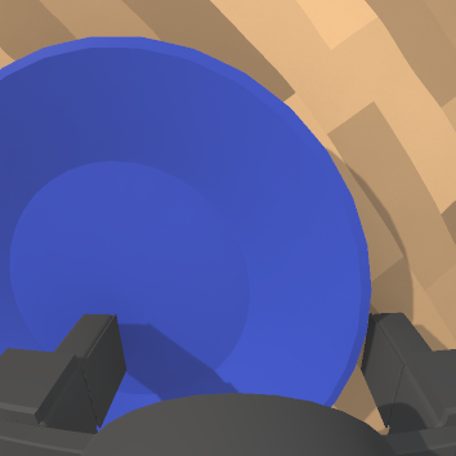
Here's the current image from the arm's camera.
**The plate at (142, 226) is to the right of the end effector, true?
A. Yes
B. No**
B. No

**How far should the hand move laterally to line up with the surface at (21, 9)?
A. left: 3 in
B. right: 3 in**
A. left: 3 in

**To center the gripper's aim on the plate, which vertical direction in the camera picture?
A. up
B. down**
A. up

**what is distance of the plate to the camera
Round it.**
5 in

